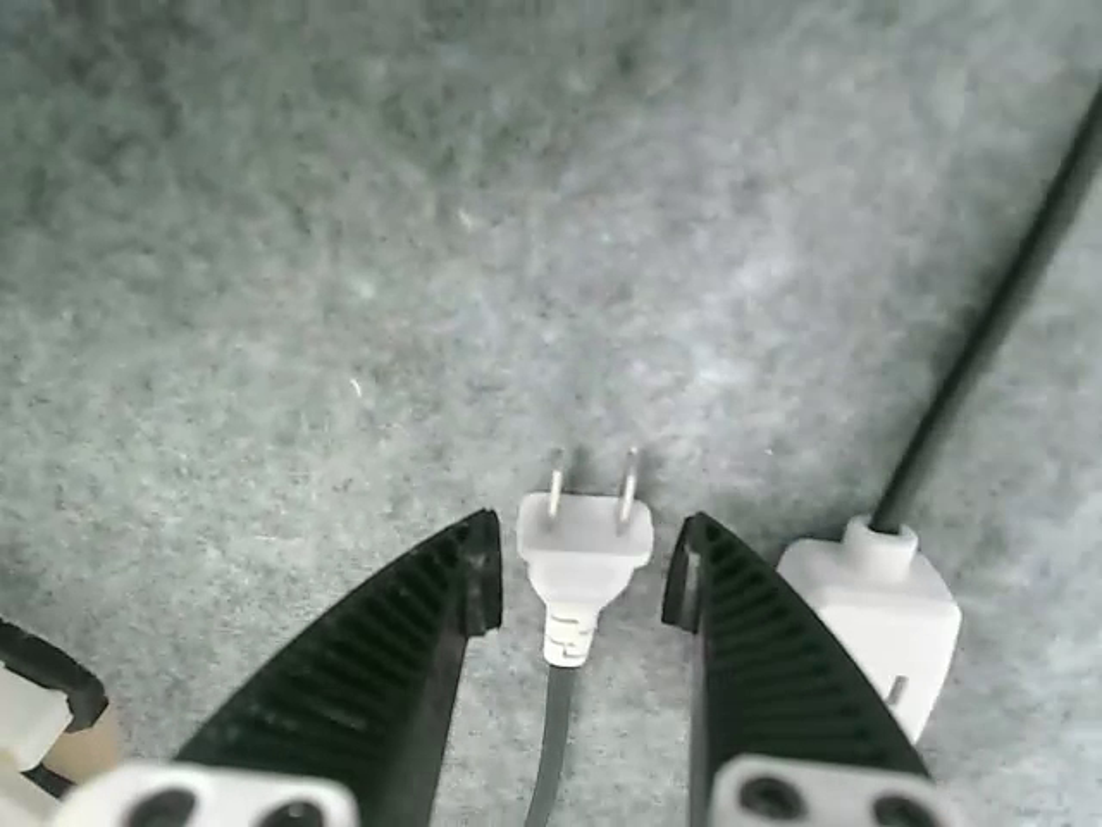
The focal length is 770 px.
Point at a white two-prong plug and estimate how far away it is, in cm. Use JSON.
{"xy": [582, 543], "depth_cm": 13.8}
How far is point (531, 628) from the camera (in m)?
0.162
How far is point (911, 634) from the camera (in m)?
0.134
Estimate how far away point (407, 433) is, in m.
0.142
